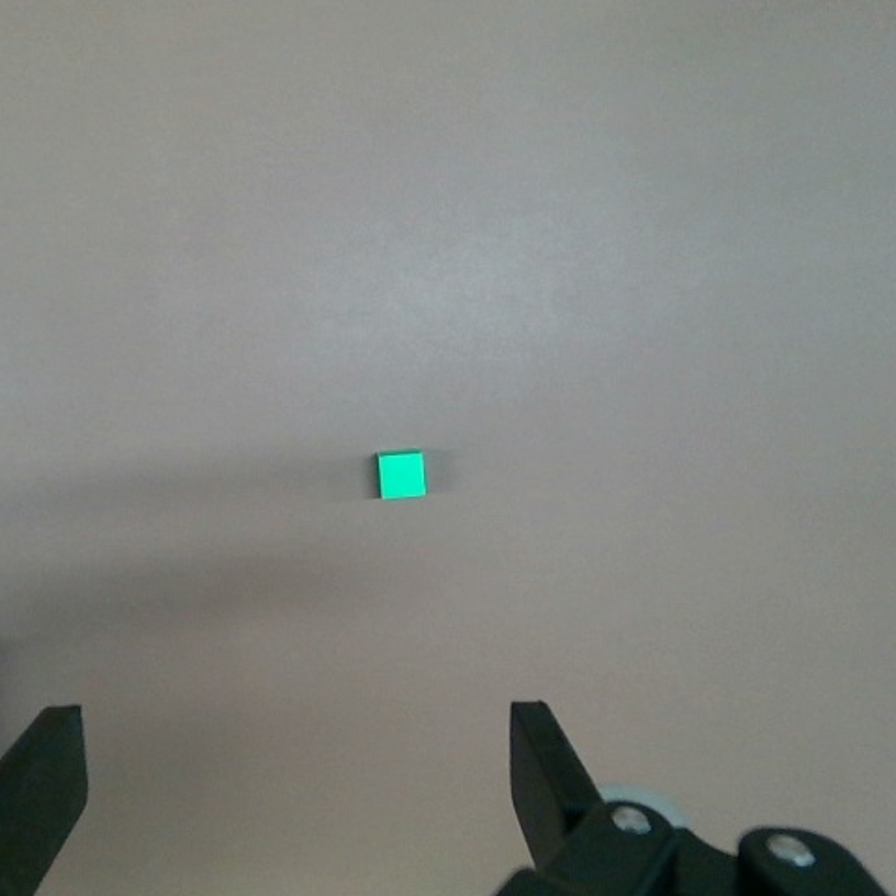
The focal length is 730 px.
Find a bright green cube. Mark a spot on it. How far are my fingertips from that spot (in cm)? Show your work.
Where the fingertips would meet: at (298, 714), depth ~ 16.4 cm
Bright green cube: at (402, 467), depth ~ 57.6 cm
Forward = object depth - fingertip depth = 57.6 - 16.4 = 41.2 cm
Right of the fingertips ~ 5.5 cm
Down from the fingertips ~ -4.7 cm
Distance = sqrt(forward**2 + right**2 + down**2) = sqrt(41.2**2 + 5.5**2 + (-4.7)**2) = 41.8 cm
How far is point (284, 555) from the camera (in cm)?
62.2
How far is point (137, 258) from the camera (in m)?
0.59
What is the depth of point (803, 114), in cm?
57.8
